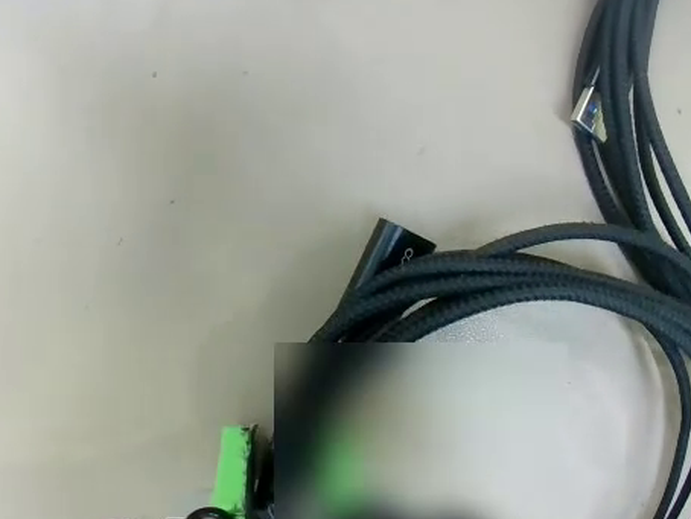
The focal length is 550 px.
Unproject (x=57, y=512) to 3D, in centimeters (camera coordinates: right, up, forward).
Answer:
(-9.8, -8.6, 15.6)

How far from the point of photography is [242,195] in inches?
5.92

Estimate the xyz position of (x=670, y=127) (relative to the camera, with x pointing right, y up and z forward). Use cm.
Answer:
(10.8, 4.6, 15.7)

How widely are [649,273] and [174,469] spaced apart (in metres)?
0.161

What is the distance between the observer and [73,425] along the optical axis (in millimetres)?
154

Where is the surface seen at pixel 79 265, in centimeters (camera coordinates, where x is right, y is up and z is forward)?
(-7.8, -0.1, 14.9)

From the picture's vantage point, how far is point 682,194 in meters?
0.144

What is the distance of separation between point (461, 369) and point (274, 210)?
6.7 cm

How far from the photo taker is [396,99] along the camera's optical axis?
5.93 inches

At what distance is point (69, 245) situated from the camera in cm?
14.8

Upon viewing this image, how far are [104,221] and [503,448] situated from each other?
5.24 inches

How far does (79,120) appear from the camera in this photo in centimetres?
14.4

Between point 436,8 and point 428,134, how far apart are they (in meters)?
0.038

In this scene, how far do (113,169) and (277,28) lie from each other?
2.44 inches

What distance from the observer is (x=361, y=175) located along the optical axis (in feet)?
0.499

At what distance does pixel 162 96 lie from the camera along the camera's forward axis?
146 mm

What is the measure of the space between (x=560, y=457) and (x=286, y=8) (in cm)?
15.8

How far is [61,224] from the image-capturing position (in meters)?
0.147
